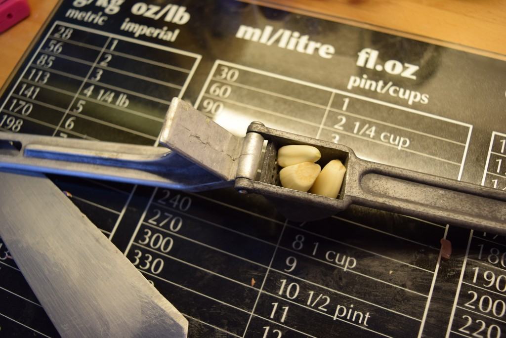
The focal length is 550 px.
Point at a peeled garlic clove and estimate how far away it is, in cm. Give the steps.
Position in the image: (297, 154)
Opposite edges: (277, 156), (320, 153)
Apparent size = sqrt((320 - 277)^2 + (156 - 153)^2) = 43 px
Real size ≈ 2.0 cm
Depth = focal length * real size / apparent size = 550 * 2.0 / 43 = 25.6 cm
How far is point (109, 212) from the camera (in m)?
0.305
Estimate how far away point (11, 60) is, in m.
0.347
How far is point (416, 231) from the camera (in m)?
0.278
